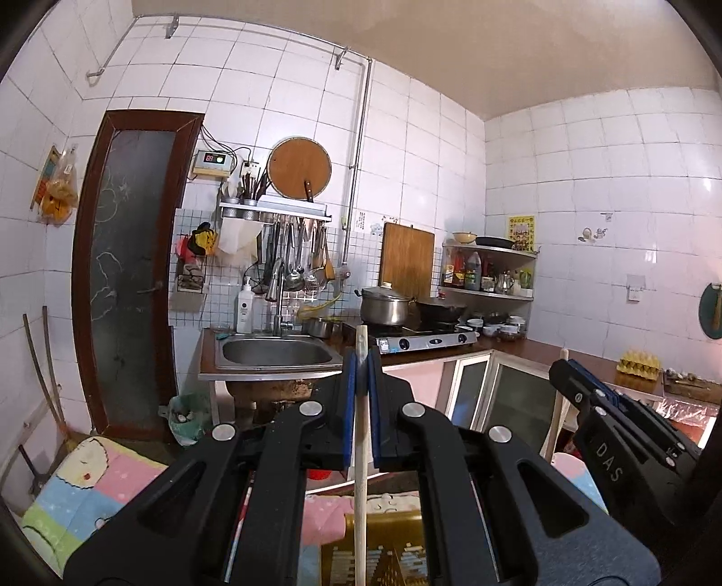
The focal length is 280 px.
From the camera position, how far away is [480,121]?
2.170 meters

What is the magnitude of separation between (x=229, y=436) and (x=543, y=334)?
217.1 cm

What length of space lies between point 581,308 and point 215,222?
2.278 metres

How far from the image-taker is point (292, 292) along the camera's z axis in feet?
4.664

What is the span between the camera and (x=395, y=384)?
3.62 inches

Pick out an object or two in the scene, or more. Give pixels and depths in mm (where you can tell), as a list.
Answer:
- colourful cartoon quilt [68,496]
- pot [386,309]: 1314 mm
- pale wooden chopstick [359,455]
- dark door [127,280]: 1045 mm
- steel sink [275,354]: 1099 mm
- yellow slotted utensil basket [375,552]

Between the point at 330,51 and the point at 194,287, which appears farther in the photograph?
the point at 330,51

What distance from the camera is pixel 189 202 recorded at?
1157 millimetres

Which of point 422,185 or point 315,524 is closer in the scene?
point 315,524

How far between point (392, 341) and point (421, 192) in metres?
1.151

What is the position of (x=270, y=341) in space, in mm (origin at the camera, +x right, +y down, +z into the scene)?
(-419, 253, 1238)

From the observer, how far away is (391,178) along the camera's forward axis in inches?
67.77

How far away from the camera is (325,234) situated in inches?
59.01

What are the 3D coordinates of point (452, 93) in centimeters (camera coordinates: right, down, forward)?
(78.0, -164.4, 186.3)

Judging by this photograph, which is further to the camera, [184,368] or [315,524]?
[184,368]

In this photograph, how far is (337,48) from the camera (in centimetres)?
139.3

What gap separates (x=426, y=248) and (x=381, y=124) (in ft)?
3.007

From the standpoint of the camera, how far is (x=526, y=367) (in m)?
1.290
